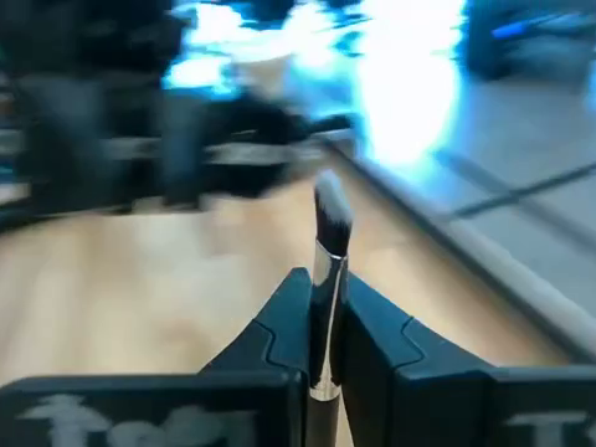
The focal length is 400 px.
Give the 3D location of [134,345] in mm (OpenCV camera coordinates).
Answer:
(-142, 106, 348)

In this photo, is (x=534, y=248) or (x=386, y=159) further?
(x=386, y=159)

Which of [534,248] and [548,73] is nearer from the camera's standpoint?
[534,248]

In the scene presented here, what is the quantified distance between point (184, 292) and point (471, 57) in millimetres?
3425

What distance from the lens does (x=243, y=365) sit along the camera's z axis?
0.195 feet

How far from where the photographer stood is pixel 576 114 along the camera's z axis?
2.461 m

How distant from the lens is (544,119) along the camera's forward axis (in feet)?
8.084

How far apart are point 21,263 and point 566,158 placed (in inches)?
93.40

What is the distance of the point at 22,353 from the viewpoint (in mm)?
358

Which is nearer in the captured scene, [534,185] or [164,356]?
[164,356]

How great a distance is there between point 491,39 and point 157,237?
331.6cm

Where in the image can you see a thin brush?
(328, 248)

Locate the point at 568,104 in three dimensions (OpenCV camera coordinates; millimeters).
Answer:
(1726, -759, 2591)

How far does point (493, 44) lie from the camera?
9.959 ft

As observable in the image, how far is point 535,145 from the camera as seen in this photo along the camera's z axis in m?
2.230

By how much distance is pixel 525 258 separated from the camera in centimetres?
155.3

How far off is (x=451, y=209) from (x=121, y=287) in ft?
5.628

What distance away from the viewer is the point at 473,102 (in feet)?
9.310
